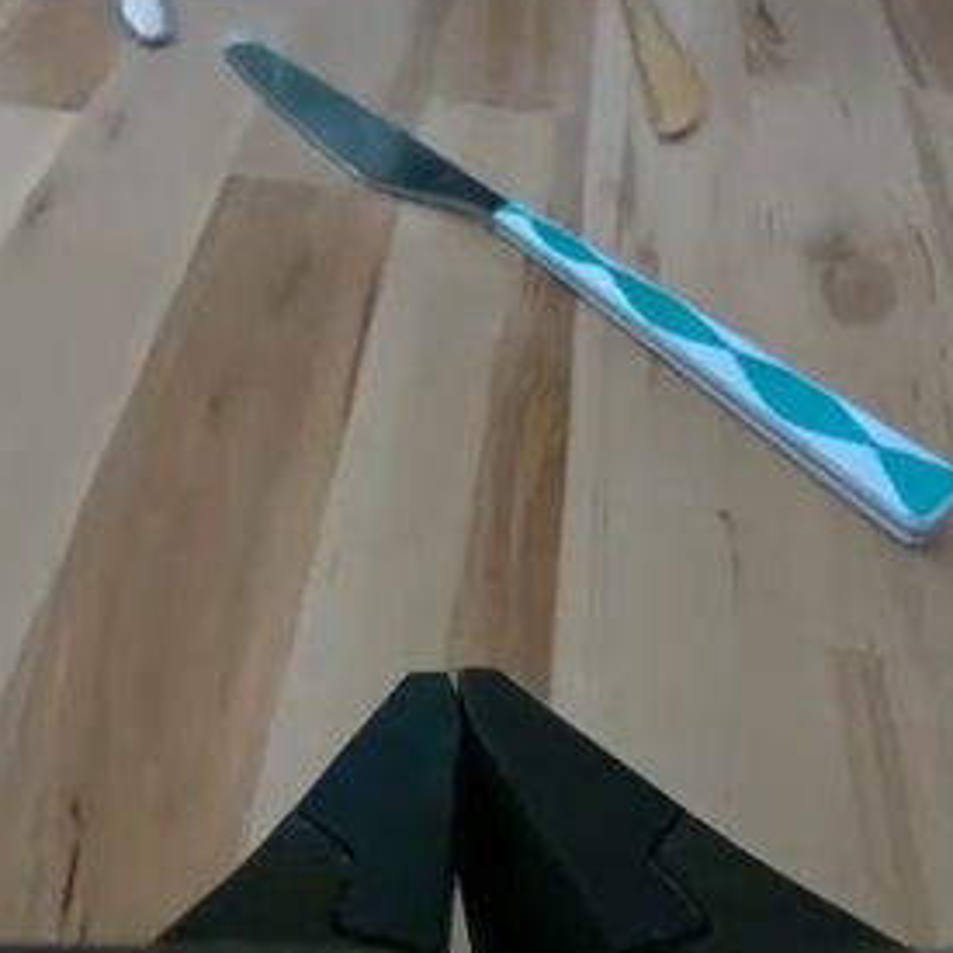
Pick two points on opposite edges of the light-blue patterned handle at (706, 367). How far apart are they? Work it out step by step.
True size ≈ 9.9 cm
Edges: (552, 273), (948, 515)
Size in pixels = √((948 − 552)² + (515 − 273)²) = 464 px
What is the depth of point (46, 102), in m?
0.298
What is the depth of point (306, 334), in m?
0.242
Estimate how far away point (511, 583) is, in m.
0.201
